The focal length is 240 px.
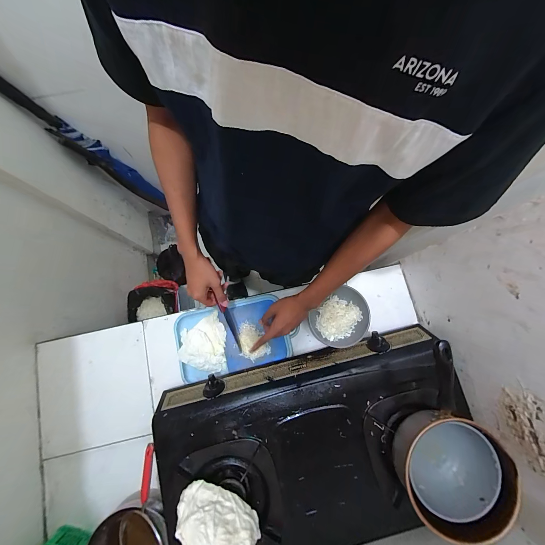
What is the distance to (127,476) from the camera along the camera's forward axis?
2.004 feet

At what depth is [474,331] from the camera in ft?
1.663

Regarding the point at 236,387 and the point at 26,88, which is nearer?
the point at 236,387

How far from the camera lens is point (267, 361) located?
24.86 inches

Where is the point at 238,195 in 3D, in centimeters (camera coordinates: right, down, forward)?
(-5.7, -13.2, 41.2)

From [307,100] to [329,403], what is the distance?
0.560 m

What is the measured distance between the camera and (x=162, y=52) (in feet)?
0.724

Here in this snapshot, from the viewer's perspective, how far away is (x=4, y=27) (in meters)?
0.633

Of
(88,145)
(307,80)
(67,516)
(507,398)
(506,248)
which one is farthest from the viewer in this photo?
(88,145)

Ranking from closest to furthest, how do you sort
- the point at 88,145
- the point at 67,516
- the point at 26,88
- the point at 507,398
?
the point at 507,398 < the point at 67,516 < the point at 26,88 < the point at 88,145

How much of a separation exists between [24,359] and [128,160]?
0.827 meters

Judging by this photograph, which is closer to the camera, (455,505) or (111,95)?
(455,505)

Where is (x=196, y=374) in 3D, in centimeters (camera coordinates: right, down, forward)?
(-20.4, 27.6, 64.0)

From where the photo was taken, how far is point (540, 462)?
423mm

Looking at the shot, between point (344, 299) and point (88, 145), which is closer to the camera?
point (344, 299)

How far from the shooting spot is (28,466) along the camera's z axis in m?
0.563

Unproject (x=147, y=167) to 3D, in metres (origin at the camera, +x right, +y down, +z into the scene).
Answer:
(-0.585, -0.488, 1.119)

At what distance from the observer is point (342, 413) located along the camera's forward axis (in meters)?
0.533

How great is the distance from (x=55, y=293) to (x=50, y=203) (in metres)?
0.312

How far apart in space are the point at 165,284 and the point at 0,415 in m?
0.667

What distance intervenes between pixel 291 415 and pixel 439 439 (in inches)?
11.62

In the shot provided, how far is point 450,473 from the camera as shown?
0.464m

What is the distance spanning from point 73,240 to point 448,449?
1.267 meters
